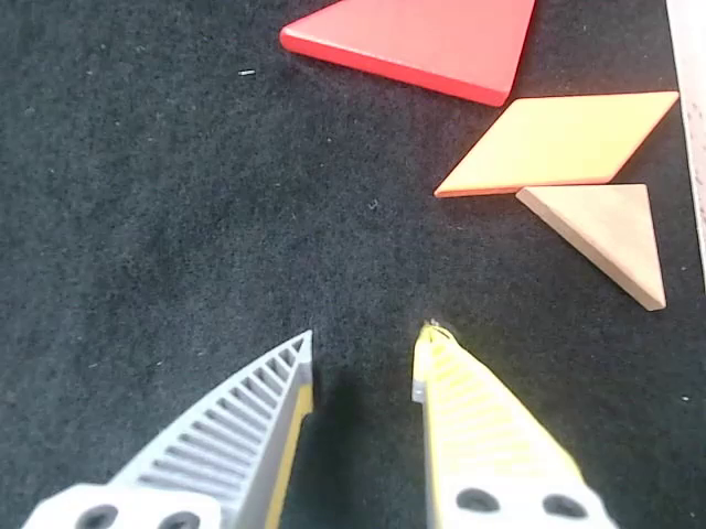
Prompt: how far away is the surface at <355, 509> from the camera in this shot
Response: 13.2 cm

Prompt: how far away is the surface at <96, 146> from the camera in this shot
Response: 15.5 cm

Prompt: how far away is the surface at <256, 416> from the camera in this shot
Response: 9.7 cm

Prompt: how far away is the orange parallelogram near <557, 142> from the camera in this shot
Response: 16.0 cm

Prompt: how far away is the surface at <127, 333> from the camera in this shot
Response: 14.1 cm

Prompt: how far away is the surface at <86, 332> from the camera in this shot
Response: 14.1 cm

